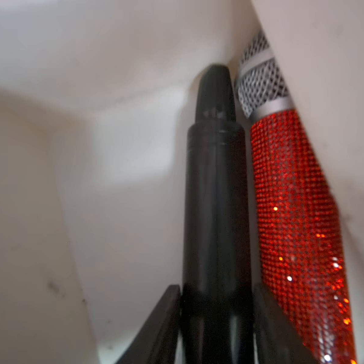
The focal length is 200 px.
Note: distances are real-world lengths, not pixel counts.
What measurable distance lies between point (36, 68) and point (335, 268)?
0.145 m

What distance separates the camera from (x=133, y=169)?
130 mm

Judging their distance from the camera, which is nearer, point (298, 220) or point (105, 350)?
point (298, 220)

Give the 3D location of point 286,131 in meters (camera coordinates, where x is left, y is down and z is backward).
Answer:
(-0.047, -0.021, -0.085)

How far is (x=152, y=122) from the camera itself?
0.131 m

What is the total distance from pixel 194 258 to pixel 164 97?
0.092 metres

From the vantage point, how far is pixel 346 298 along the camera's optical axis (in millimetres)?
76

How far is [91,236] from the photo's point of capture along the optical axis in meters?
0.130

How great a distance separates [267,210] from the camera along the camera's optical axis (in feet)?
0.291

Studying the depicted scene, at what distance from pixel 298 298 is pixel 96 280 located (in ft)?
0.352

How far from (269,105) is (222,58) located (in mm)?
42

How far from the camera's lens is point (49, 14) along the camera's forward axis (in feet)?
0.251

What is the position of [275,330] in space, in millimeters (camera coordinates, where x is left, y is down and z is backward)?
(-31, 45, -63)

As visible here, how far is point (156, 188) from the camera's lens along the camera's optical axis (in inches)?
5.06

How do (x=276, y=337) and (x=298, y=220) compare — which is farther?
(x=298, y=220)

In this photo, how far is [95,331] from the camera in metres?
0.123

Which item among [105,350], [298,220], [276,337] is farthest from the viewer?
[105,350]
